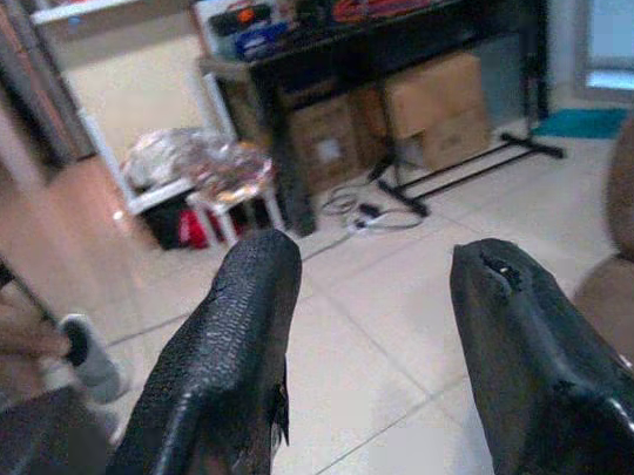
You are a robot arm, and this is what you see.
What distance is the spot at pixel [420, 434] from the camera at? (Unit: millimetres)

~1066 mm

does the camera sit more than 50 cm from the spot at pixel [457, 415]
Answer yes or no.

yes

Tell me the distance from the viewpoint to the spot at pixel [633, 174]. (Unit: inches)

~28.6 in

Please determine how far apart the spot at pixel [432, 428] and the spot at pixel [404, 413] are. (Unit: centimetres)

~7.6 cm

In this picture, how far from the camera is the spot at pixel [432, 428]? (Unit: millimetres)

~1072 mm

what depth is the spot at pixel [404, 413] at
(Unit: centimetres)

~112.4 cm

